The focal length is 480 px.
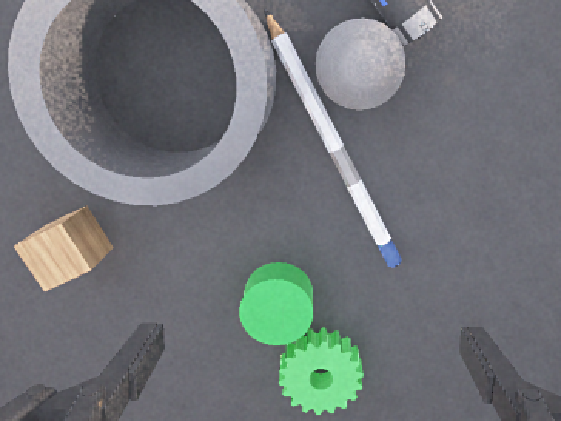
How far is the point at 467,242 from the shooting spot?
0.820ft

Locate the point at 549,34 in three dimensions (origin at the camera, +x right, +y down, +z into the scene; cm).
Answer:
(12.9, -8.4, 21.2)

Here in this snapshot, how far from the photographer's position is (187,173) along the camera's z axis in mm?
197

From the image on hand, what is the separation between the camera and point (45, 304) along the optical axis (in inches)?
10.96

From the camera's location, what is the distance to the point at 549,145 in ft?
0.75

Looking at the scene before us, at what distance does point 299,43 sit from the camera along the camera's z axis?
22.2 cm

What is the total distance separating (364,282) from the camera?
0.26 meters

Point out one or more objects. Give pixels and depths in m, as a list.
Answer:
- pencil (332,141): 0.229 m
- ball (361,63): 0.185 m
- gear (321,384): 0.274 m
- block (65,249): 0.237 m
- cap (278,304): 0.247 m

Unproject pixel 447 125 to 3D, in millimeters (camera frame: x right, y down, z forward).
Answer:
(84, -43, 230)

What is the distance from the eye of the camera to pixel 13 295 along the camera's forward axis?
278 millimetres

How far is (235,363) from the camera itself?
0.28 meters
